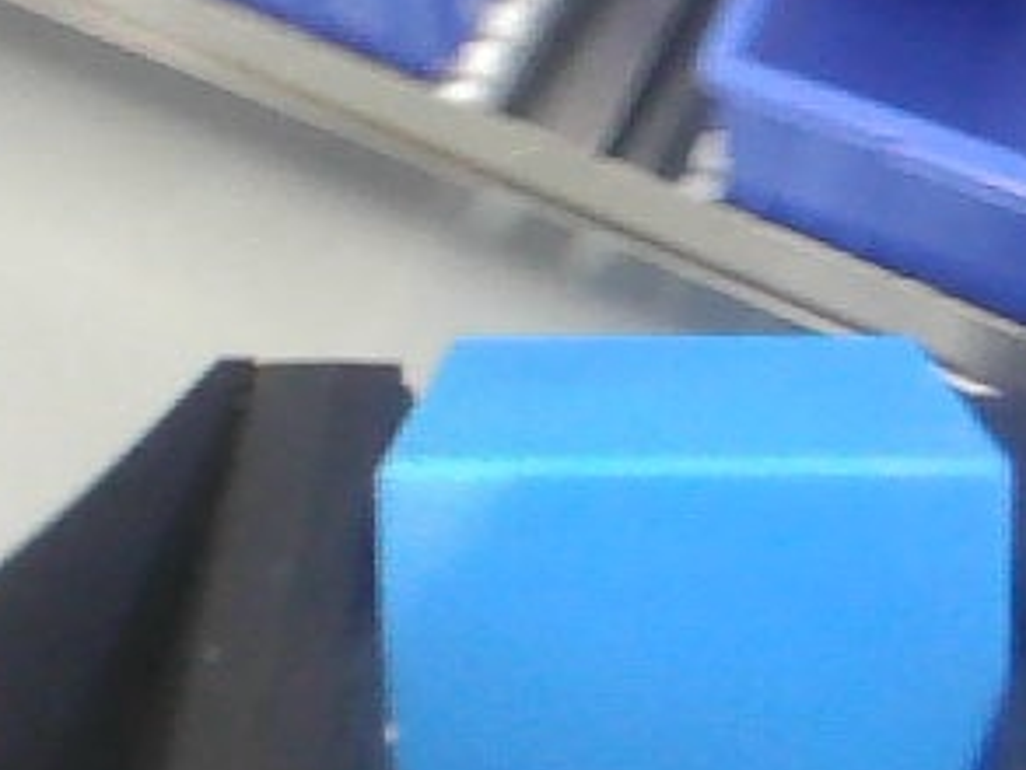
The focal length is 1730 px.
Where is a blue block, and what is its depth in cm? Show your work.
Pixel: (698, 575)
Opposite edges: (393, 693), (1003, 693)
Size in pixels = 1003 - 393 = 610 px
Actual size ≈ 3.3 cm
Distance from the camera = focal length * actual size / size in pixels = 1730 * 3.3 / 610 = 9.4 cm
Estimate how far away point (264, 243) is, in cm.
111.3
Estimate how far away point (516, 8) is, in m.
1.028
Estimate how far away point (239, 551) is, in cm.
9.6
